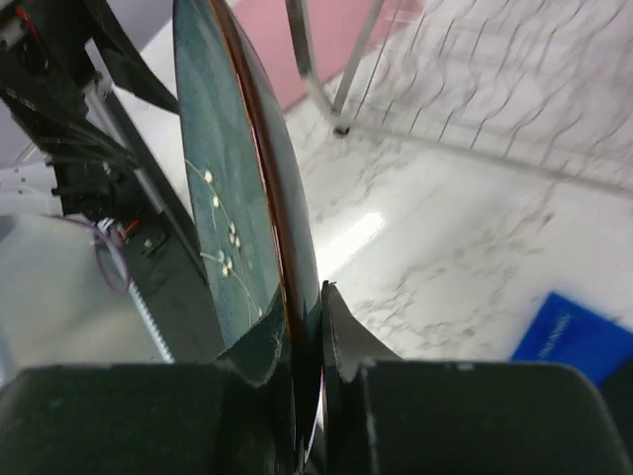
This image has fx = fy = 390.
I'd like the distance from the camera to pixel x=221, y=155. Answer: 19.0 centimetres
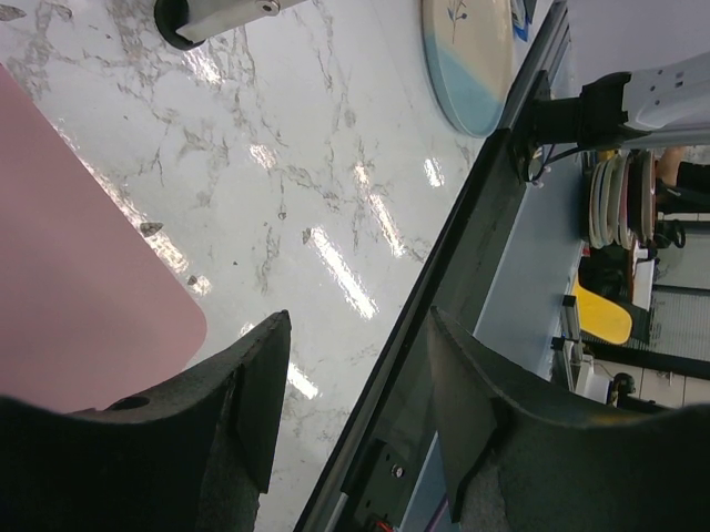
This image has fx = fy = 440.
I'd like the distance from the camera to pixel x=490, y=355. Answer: 10.2 centimetres
